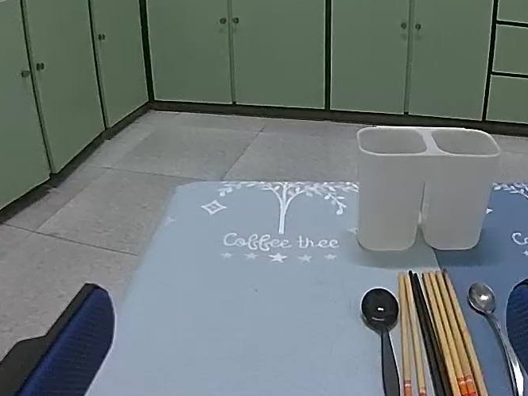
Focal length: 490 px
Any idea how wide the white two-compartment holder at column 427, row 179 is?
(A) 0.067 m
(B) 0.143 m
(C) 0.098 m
B
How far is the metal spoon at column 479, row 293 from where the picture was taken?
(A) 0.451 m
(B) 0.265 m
A
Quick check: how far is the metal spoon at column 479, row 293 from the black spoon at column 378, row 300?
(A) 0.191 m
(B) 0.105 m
B
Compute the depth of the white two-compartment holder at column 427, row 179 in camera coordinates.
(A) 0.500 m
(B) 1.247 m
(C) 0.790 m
A
